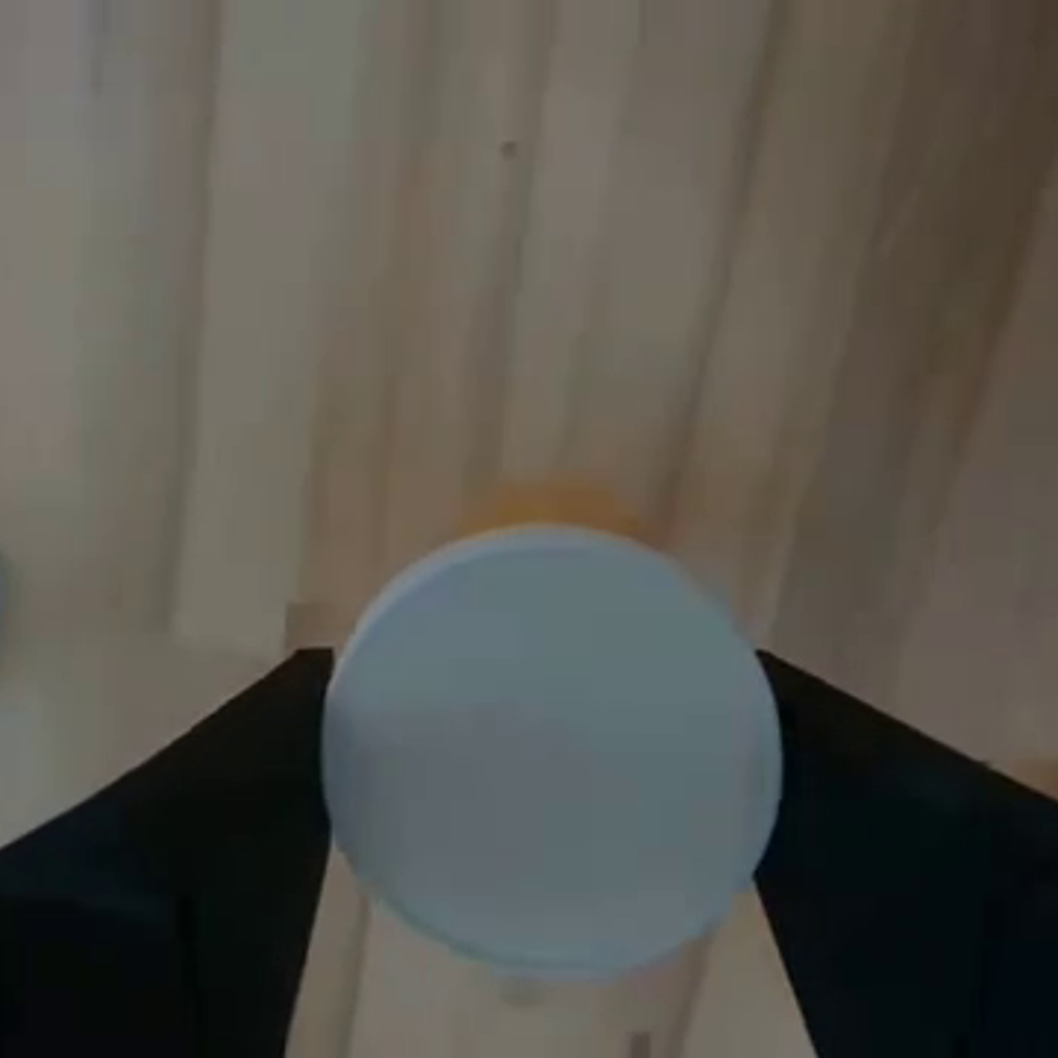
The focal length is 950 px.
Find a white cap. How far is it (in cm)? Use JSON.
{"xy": [551, 706], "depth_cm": 8.6}
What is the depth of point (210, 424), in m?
0.181
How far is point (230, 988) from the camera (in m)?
0.068
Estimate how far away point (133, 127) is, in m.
0.170
